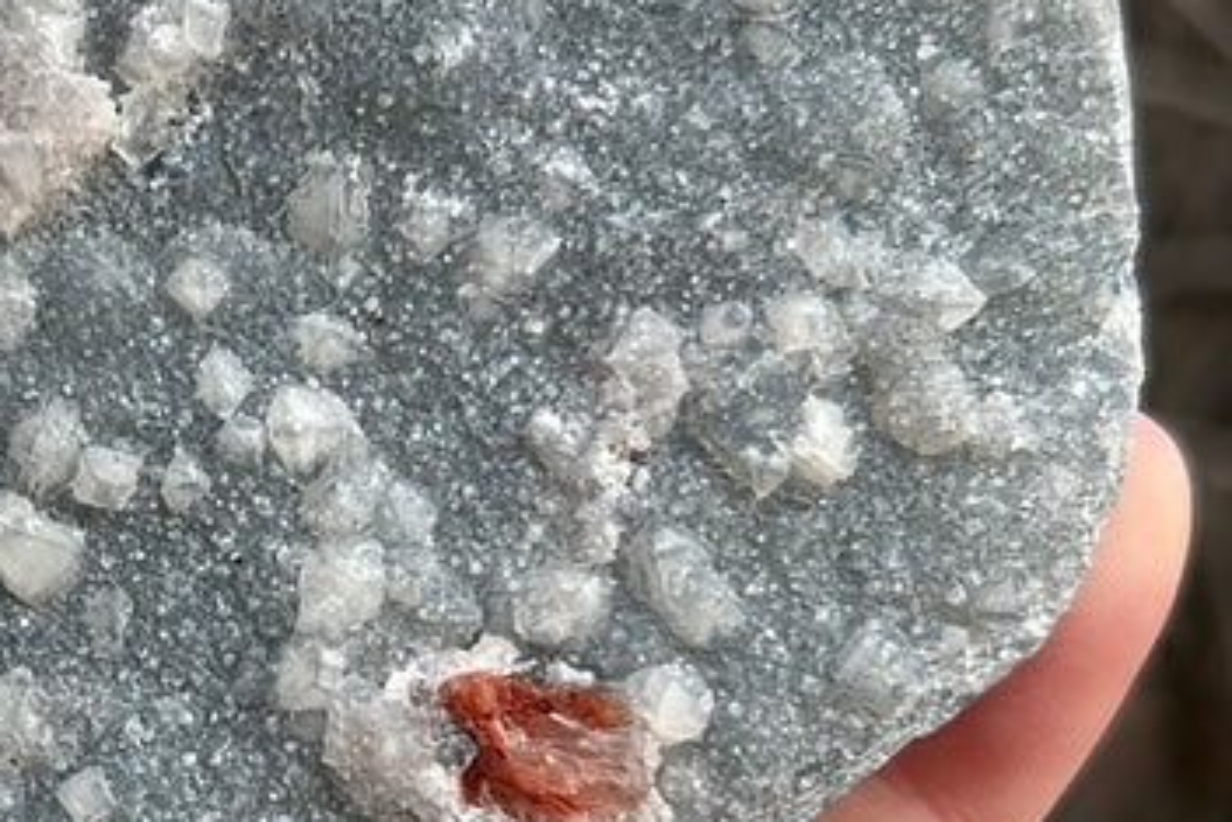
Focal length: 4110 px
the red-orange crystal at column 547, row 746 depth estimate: 29.2 cm
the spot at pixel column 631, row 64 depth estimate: 29.4 cm
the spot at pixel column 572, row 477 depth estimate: 29.4 cm
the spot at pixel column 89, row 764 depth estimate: 29.3 cm
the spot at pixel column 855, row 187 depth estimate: 29.3 cm
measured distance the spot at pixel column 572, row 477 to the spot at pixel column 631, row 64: 3.0 cm
